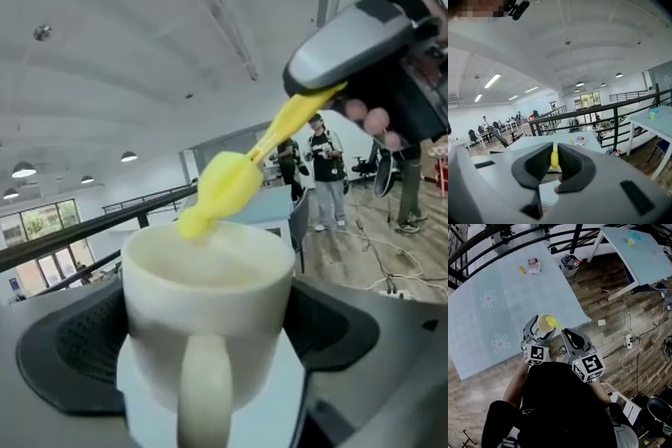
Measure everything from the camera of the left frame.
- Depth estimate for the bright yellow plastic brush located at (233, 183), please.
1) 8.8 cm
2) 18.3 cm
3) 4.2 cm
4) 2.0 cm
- 1
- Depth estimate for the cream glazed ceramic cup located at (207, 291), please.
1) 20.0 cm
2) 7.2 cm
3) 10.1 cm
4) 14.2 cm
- 2
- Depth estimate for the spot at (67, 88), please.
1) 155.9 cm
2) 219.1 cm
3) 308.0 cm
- 2
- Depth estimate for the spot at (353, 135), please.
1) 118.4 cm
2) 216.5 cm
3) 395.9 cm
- 3
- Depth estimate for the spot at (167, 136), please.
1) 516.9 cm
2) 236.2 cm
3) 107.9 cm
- 1
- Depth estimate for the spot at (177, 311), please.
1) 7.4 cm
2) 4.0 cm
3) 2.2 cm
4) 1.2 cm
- 1
